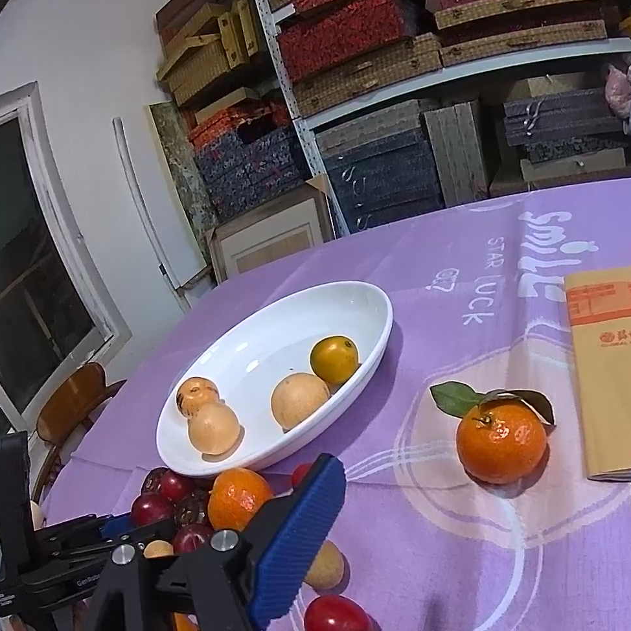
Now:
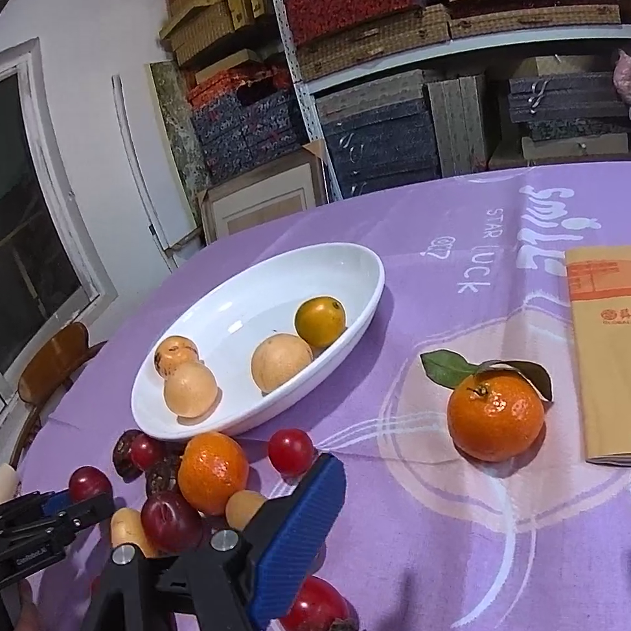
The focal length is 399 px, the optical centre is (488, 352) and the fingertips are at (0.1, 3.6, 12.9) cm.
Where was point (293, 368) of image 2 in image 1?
[311, 405]
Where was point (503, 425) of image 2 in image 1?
[507, 451]
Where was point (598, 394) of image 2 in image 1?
[597, 416]
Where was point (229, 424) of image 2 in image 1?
[253, 460]
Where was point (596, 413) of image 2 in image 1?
[595, 434]
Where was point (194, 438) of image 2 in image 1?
[220, 474]
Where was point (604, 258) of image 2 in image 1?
[601, 282]
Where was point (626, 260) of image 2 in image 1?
[622, 282]
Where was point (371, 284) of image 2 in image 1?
[380, 320]
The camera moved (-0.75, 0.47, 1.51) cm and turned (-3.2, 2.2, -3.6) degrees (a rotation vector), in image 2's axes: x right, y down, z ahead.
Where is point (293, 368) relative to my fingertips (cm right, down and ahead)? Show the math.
Match in image 1: (311, 405)
Lens distortion: too large to triangulate
Depth by eye ≈ 24.0 cm
Right of the camera ≈ -12.8 cm
Down from the camera ≈ 1.1 cm
From the fingertips = (right, down, depth) - fingertips = (-12.8, 1.1, 24.0) - (0.1, 3.6, 12.9) = (-12.9, -2.5, 11.1) cm
Between the fingers? no
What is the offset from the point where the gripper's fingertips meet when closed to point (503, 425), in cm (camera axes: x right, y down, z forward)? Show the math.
Match in image 1: (507, 451)
Lens distortion: small
With the camera's turn undone = (507, 451) rotated by (3.2, -2.2, 3.6) degrees = (486, 428)
Parallax in x = 486 - 503 = -17 px
Pixels from centre = 486 - 488 = -2 px
Depth = (focal length · move right - pixels from centre · move ahead) / parallax = (399 · (-0.75) - (-2) · 1.51) / (-17) = (-299.25 - (-3.02)) / (-17) = -296.23 / (-17) = 17.4 cm
Right of the camera = (x - centre x) · depth / focal length = (503 - 488) · 17.4 / 399 = 0.7 cm
Down from the camera = (y - centre y) · depth / focal length = (425 - 352) · 17.4 / 399 = 3.2 cm
From the fingertips = (right, down, depth) - fingertips = (0.7, 3.2, 17.4) - (0.1, 3.6, 12.9) = (0.6, -0.4, 4.5) cm
Between the fingers? no
